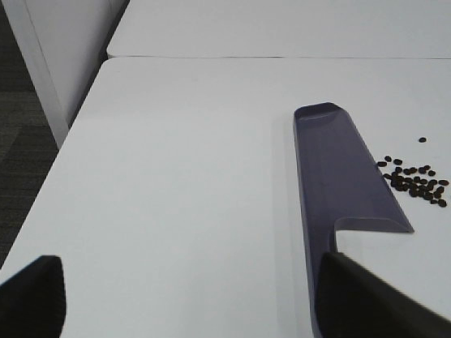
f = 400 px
Still short of the beans at pixel (415,180) after the jaws advance 70 cm straight ahead?
(1) Yes (2) No
-> 2
If you want to line up with the beans at pixel (415,180), is it a left or a right move?
(1) right (2) left
-> 1
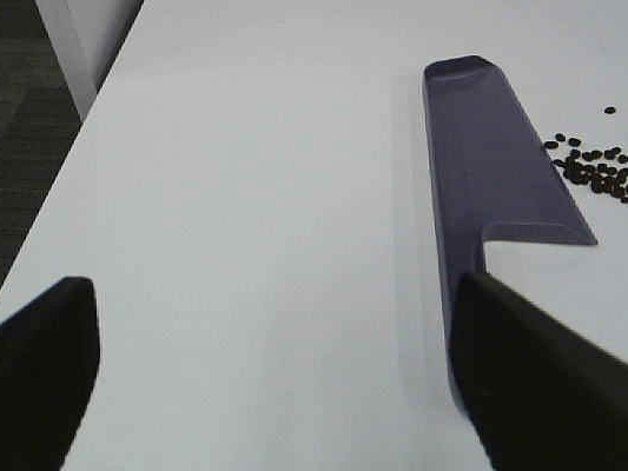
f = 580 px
Still short of the dustpan at pixel (488,166) after the jaws advance 20 cm straight ahead?
(1) No (2) Yes
-> 2
If you want to line up with the dustpan at pixel (488,166), is it a left or a right move?
(1) right (2) left
-> 1
